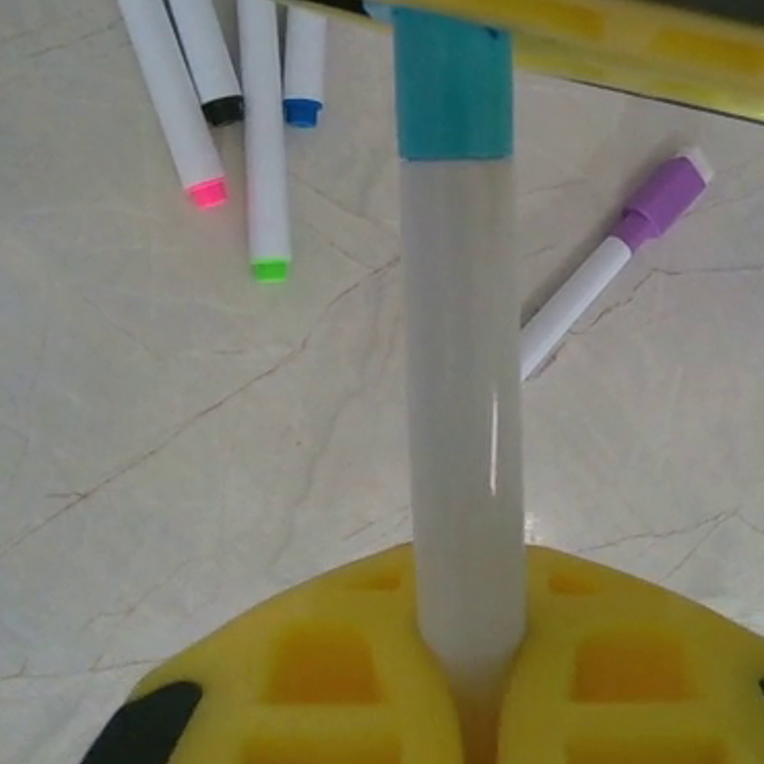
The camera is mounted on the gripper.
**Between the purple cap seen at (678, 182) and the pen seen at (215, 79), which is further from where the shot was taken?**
The farther one is the purple cap.

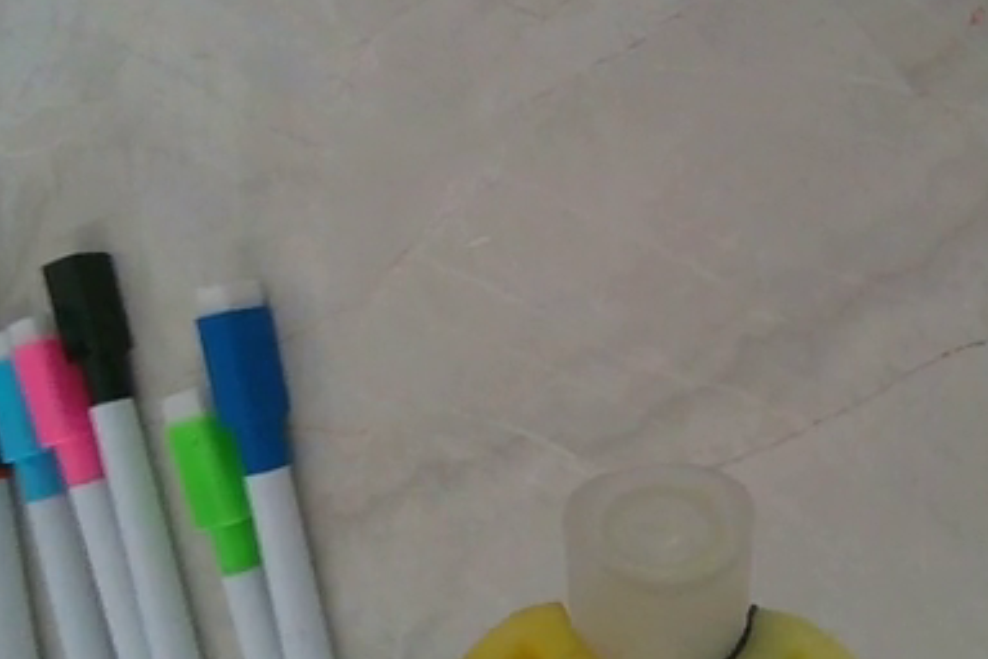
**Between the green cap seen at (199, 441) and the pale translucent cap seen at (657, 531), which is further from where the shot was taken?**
The farther one is the green cap.

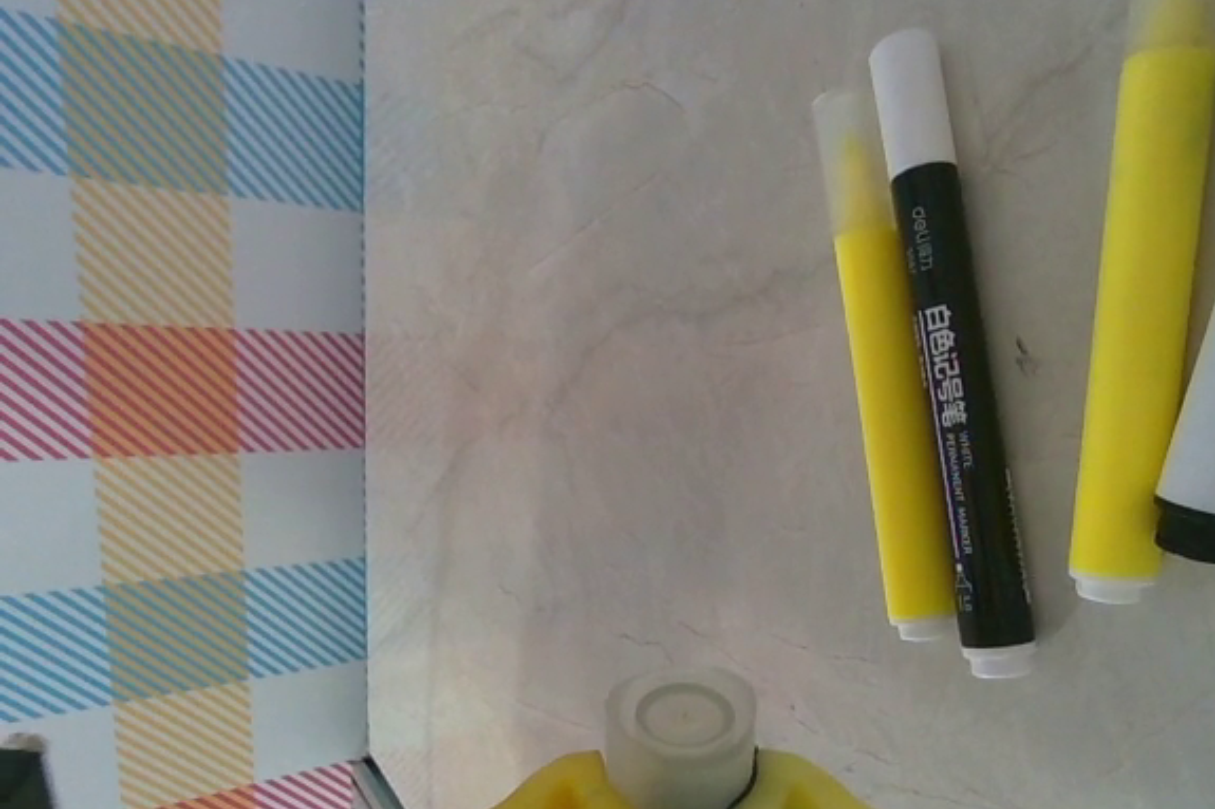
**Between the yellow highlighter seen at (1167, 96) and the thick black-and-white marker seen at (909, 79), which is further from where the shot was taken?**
The farther one is the thick black-and-white marker.

